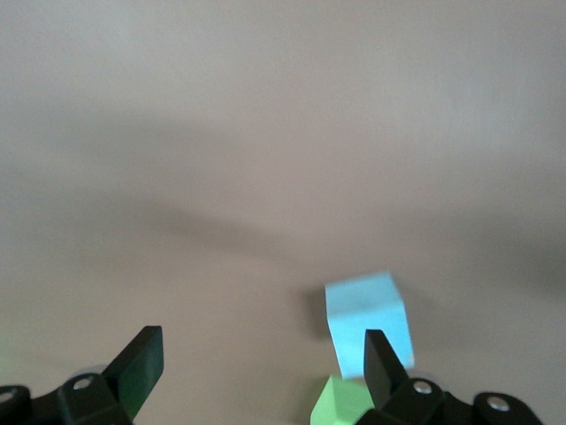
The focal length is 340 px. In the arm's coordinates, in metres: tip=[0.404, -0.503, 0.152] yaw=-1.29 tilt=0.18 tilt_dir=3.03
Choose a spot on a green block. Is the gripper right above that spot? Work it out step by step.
Green block: at (345, 400)
Where the gripper would land: (286, 239)
Gap right in the picture ≈ 0.055 m
Gap up in the picture ≈ -0.148 m
Picture right, in the arm's axes = (cos(yaw), sin(yaw)) = (cos(-1.29), sin(-1.29)) = (0.277, -0.961)
Picture up, in the arm's axes = (-sin(yaw), cos(yaw)) = (0.961, 0.277)
Move = gap right × picture right + gap up × picture up = 0.055 × (0.277, -0.961) + (-0.148) × (0.961, 0.277) = (-0.127, -0.094) m
New position = tip + move = (0.404, -0.503) + (-0.127, -0.094) = (0.277, -0.597) m
Distance to move = √((-0.127)² + (-0.094)²) = 0.158 m
Lined up (within 0.02 m)? 0.158 ≥ 0.02, so no
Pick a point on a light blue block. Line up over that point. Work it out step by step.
Light blue block: at (363, 303)
Where the gripper would land: (286, 239)
Gap right in the picture ≈ 0.066 m
Gap up in the picture ≈ -0.043 m
Picture right, in the arm's axes = (cos(yaw), sin(yaw)) = (cos(-1.29), sin(-1.29)) = (0.277, -0.961)
Picture up, in the arm's axes = (-sin(yaw), cos(yaw)) = (0.961, 0.277)
Move = gap right × picture right + gap up × picture up = 0.066 × (0.277, -0.961) + (-0.043) × (0.961, 0.277) = (-0.023, -0.075) m
New position = tip + move = (0.404, -0.503) + (-0.023, -0.075) = (0.381, -0.578) m
Distance to move = √((-0.023)² + (-0.075)²) = 0.078 m
Lined up to begin with (within 0.02 m)? 0.078 ≥ 0.02, so no
